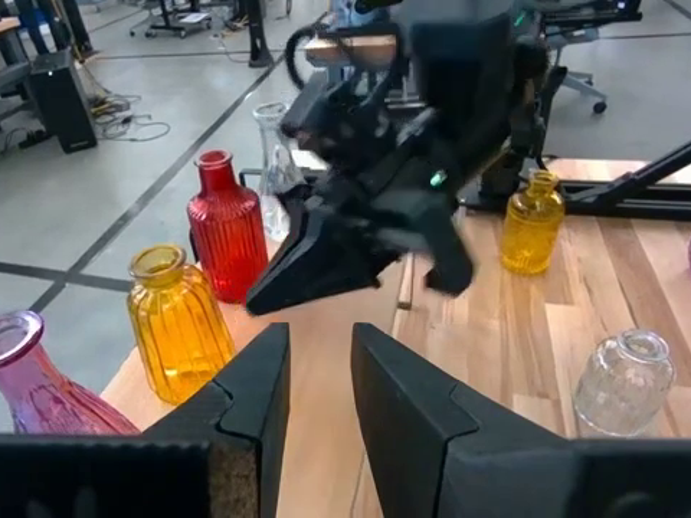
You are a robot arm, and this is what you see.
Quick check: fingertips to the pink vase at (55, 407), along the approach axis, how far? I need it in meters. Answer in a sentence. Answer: The forward distance from the fingertips along the gripper's axis to the pink vase at (55, 407) is 0.084 metres.
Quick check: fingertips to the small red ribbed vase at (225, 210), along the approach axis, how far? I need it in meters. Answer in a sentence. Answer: The forward distance from the fingertips along the gripper's axis to the small red ribbed vase at (225, 210) is 0.254 metres.
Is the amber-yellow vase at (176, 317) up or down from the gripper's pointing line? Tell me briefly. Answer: Shift down.
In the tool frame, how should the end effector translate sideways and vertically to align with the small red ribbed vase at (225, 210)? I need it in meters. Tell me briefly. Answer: The gripper should go 0.056 metres left and 0.029 metres down.
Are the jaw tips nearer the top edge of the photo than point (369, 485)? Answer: Yes.
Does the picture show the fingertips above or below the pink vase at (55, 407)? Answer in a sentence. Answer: The fingertips appear above the pink vase at (55, 407) in the picture.
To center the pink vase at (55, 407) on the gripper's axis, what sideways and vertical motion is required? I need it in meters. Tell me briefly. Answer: Go 0.118 metres left and 0.083 metres down.
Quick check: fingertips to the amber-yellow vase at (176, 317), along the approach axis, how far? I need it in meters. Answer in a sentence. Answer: The forward distance from the fingertips along the gripper's axis to the amber-yellow vase at (176, 317) is 0.165 metres.
